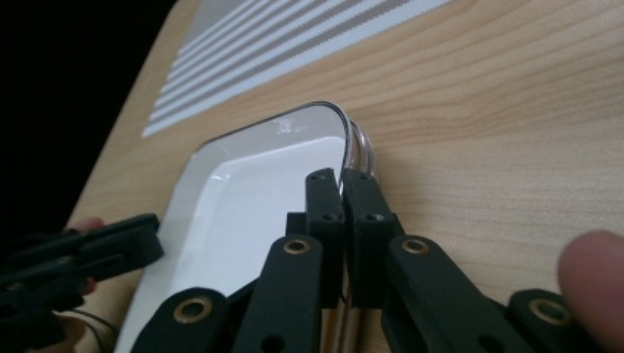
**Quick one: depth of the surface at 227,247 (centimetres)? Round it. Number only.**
19

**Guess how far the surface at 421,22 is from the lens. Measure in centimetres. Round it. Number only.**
17

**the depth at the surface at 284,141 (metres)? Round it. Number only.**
0.19

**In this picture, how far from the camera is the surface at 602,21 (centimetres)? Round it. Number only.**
11

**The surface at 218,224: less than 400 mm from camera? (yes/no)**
yes

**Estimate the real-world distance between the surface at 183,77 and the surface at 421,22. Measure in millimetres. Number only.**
339

